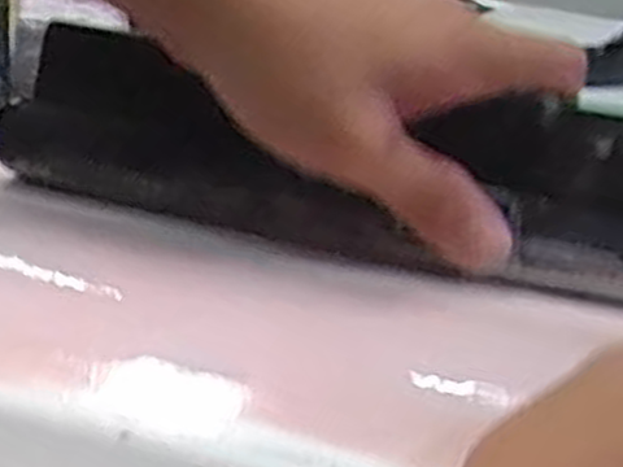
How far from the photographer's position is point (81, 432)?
25.1 centimetres

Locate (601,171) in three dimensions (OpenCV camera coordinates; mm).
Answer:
(92, -20, 331)

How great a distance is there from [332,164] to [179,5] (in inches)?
2.62

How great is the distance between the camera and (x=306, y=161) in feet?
1.038

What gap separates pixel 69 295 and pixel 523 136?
0.159 meters

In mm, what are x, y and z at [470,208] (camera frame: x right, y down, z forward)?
(50, -8, 322)

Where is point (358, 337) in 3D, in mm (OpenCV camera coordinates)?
(15, 32, 314)

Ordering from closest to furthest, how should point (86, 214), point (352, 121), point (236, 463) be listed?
point (236, 463)
point (352, 121)
point (86, 214)

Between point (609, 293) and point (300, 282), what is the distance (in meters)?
0.099

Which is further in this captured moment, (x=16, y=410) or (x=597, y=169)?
(x=597, y=169)

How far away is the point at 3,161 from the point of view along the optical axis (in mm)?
366

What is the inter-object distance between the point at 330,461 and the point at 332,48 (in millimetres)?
121

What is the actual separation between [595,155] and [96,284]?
168 millimetres

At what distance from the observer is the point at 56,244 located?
344mm

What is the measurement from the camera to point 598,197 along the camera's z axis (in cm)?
33.1

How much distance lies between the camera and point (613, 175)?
331mm

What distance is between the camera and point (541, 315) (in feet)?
1.066

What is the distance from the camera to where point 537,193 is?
13.09 inches

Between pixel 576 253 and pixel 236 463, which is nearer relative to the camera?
pixel 236 463

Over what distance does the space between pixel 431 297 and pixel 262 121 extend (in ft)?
0.255

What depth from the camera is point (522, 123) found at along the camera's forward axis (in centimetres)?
33.4

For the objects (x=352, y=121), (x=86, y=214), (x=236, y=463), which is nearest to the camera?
(x=236, y=463)

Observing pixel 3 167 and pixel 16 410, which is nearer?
pixel 16 410
